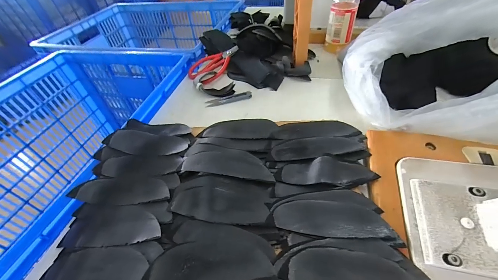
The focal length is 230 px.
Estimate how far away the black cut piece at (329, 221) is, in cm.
28.9
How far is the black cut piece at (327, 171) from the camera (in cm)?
33.2
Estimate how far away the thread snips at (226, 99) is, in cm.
50.4
